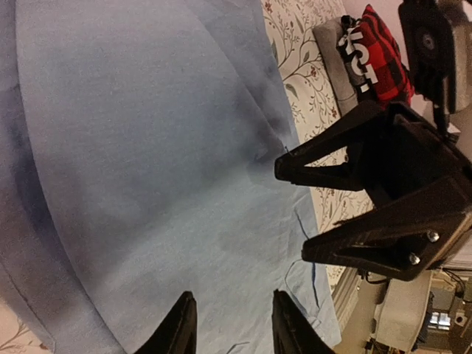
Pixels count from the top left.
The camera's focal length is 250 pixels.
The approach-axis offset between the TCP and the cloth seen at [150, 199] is 42 millimetres.
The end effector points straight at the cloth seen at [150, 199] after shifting 43 millimetres to the left and 23 millimetres up.
